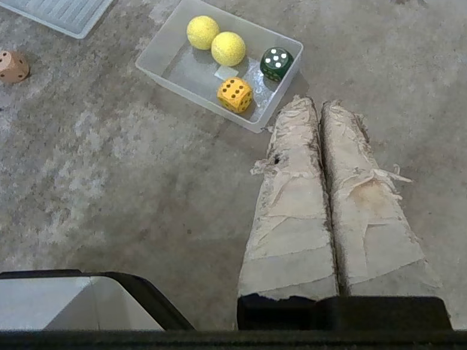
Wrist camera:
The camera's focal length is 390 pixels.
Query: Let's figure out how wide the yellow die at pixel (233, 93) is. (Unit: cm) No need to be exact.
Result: The yellow die at pixel (233, 93): about 6 centimeters.
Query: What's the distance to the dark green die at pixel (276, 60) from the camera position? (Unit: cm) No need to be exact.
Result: That's 72 centimeters.
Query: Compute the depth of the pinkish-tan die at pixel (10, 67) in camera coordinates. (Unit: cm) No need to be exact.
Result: Close to 77 centimeters.
